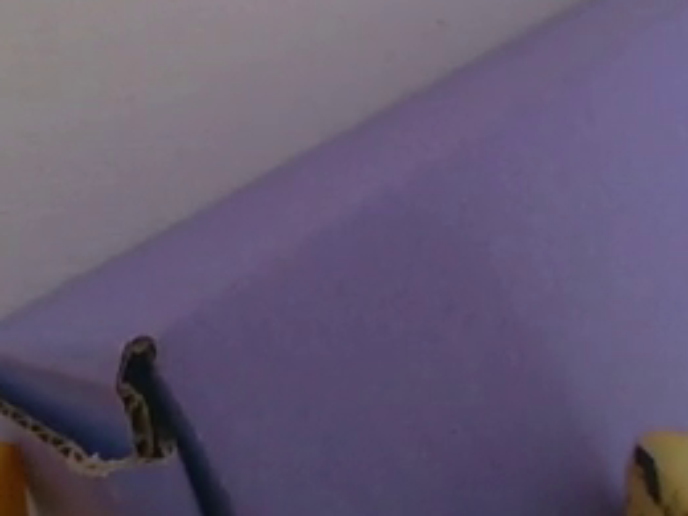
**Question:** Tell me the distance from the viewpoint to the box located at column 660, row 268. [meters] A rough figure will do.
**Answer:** around 0.11 meters

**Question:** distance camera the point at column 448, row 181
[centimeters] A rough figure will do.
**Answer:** around 9 centimeters

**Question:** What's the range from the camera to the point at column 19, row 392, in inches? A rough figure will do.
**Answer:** around 4 inches

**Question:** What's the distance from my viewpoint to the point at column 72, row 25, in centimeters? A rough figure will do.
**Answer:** around 11 centimeters

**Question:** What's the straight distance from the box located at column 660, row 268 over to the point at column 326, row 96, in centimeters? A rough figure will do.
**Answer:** around 5 centimeters

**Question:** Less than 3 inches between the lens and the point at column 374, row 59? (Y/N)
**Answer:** N

